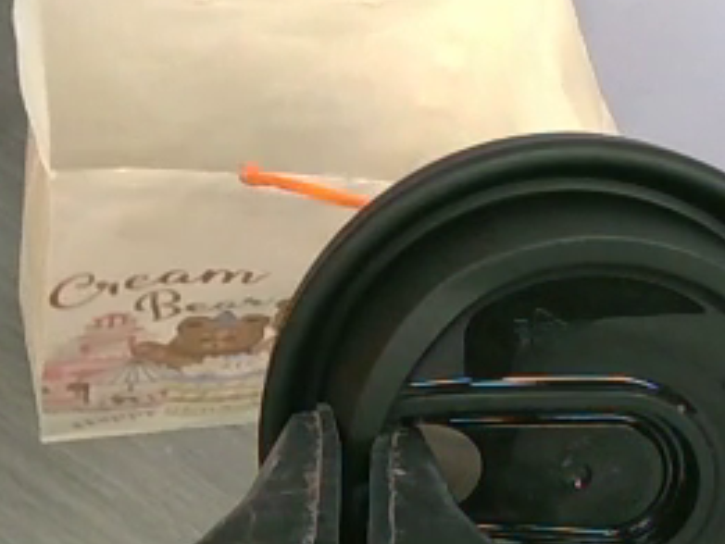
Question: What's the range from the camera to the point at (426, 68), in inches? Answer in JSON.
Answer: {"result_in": 17.8}

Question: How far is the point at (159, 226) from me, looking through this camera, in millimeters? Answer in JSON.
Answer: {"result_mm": 393}

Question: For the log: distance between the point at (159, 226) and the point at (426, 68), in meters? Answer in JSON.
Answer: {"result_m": 0.134}

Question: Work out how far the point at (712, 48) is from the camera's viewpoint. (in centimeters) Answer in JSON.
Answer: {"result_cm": 60.2}

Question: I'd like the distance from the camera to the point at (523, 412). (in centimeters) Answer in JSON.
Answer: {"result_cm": 15.0}

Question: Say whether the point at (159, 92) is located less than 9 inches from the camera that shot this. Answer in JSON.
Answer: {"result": false}

